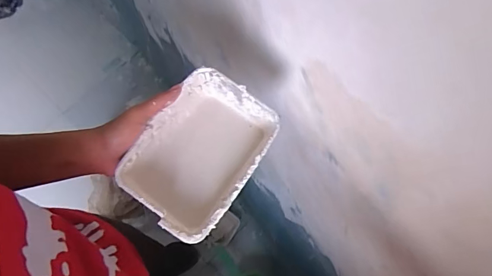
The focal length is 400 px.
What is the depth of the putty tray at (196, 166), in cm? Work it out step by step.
Edges: (251, 95), (158, 224)
Physical span ≈ 19.0 cm
Apparent span = √((251 − 158)² + (224 − 95)²) = 159 px
Depth = focal length × physical span ÷ apparent span = 400 × 19.0 ÷ 159 = 47.8 cm
